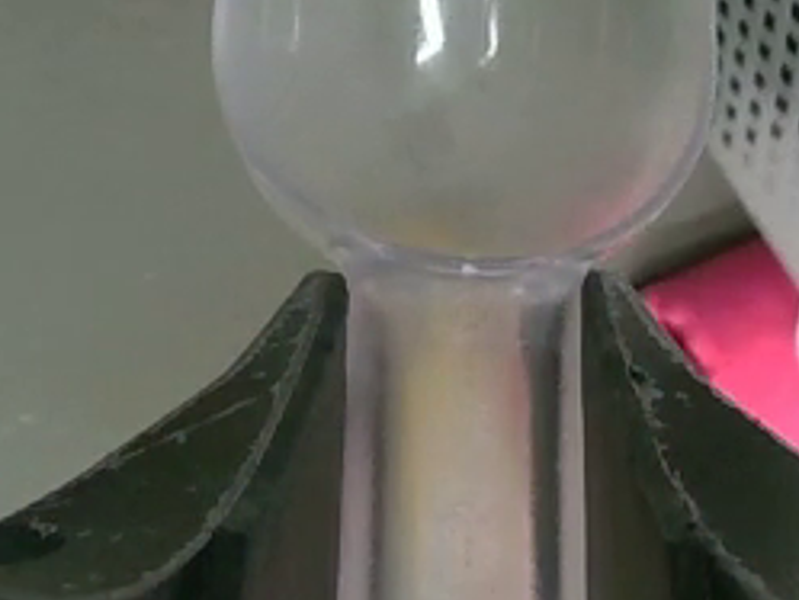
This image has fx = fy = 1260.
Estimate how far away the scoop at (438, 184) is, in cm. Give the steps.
True size ≈ 4.3 cm
Endpoints: (261, 184), (678, 184)
Size in the image = 678 - 261 = 417 px
Distance = focal length × true size / size in the image = 1260 × 4.3 / 417 = 13.0 cm
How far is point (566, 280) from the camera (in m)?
0.134
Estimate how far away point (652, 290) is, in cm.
47.4
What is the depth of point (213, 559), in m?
0.070
